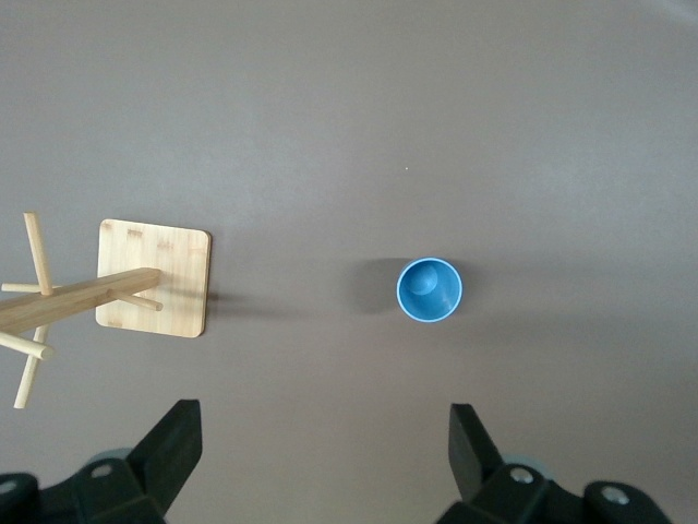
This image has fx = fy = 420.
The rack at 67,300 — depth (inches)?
About 16.5 in
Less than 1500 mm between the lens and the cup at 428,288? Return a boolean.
True
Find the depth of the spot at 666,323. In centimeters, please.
About 61.8 cm
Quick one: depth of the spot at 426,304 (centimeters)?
About 58.2 cm
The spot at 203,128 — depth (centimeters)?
About 60.3 cm
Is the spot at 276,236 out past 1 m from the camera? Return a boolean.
False
